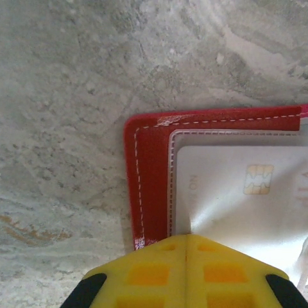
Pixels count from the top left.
Q1. How far are you from the white credit card seen at x=249, y=205? Measure from the fingertips.
A1. Approx. 29 mm

